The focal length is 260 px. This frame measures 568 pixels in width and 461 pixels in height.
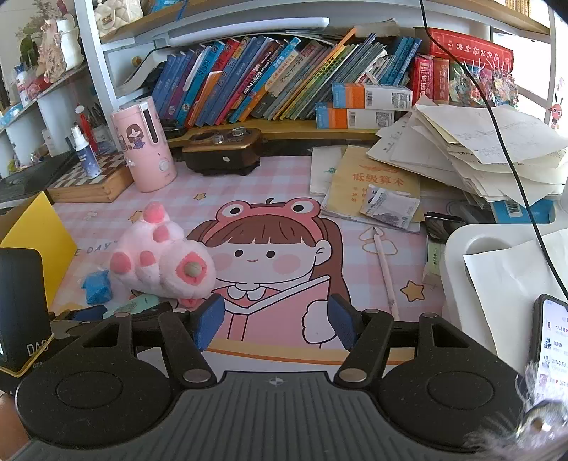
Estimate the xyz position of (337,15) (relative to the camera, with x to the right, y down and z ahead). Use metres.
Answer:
(0.131, -0.459, 0.400)

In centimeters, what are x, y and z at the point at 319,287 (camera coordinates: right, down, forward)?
(4.3, 4.9, 24.8)

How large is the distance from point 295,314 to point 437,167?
0.269 m

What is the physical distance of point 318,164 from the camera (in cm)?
41.4

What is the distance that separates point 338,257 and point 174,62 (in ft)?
1.707

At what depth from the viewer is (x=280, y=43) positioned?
1.296ft

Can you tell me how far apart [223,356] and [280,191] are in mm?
243

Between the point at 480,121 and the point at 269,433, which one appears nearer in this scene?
the point at 269,433

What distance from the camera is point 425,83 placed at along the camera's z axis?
14.86 inches

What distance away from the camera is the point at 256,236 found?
1.023 feet

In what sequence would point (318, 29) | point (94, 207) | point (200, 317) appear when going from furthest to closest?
point (94, 207) > point (318, 29) > point (200, 317)

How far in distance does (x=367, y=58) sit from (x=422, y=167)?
0.781 ft

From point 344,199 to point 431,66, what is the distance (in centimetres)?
34.4

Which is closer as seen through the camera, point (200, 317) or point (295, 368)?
point (200, 317)

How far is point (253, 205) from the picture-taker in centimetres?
36.0

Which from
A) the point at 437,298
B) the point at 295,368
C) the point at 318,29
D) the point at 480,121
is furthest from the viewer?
the point at 318,29

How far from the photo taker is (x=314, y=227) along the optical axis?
31.0 centimetres

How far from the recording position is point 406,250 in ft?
0.864

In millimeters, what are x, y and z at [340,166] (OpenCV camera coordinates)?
(98, -102, 380)

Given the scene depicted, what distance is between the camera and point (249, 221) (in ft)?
1.101

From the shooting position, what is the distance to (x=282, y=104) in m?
0.486

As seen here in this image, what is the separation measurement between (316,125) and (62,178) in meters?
0.618

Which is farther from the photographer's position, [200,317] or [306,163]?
[306,163]
